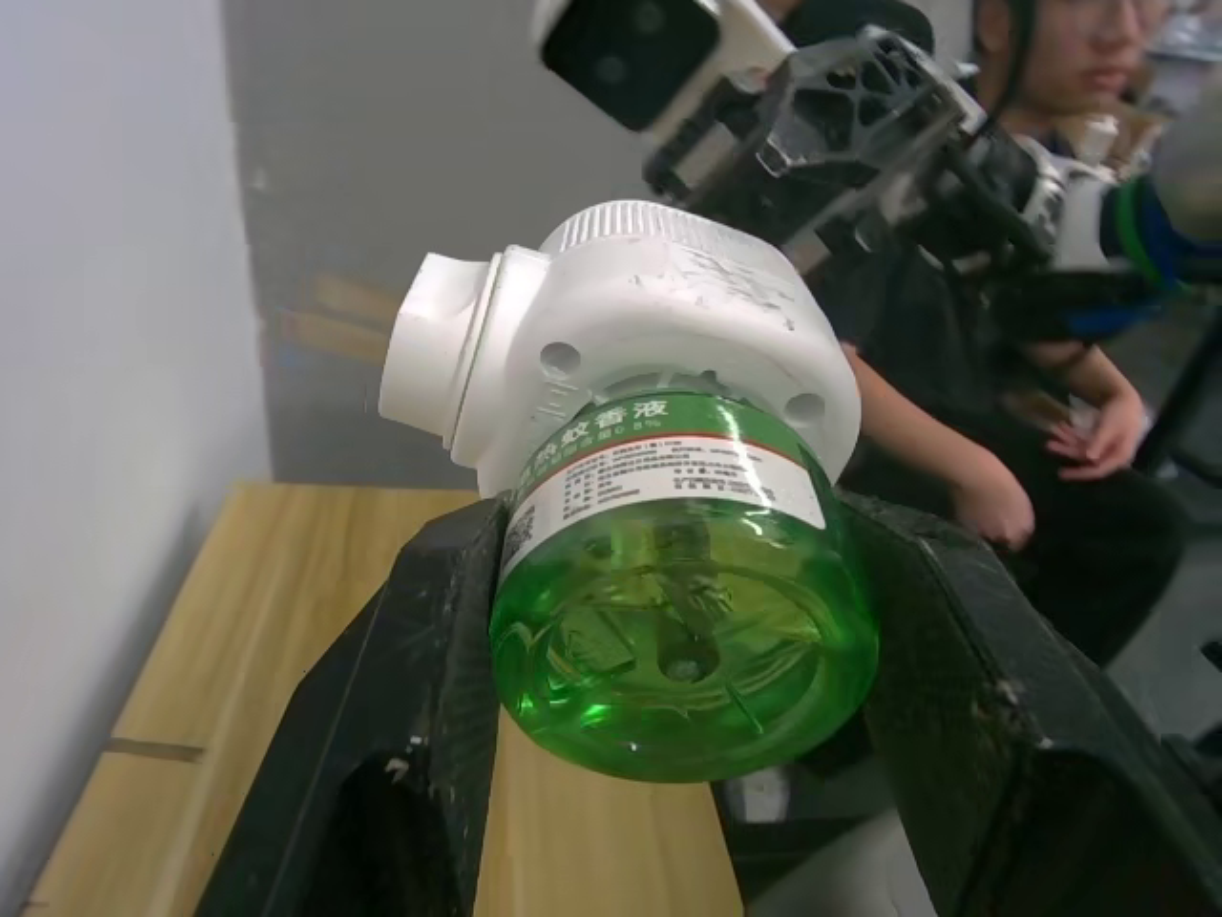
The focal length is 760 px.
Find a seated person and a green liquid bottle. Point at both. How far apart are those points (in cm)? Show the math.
Seated person: at (1072, 77), depth ≈ 90.2 cm
Green liquid bottle: at (667, 574), depth ≈ 7.4 cm
Offset across the image ≈ 74.0 cm
Depth offset = 90.2 - 7.4 = 82.8 cm
Straight-line distance = √(offset across the image² + depth offset²) = √(74.0² + 82.8²) = 111.0 cm
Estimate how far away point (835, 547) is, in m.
0.076
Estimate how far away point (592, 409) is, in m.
0.095
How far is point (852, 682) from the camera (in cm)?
7.9
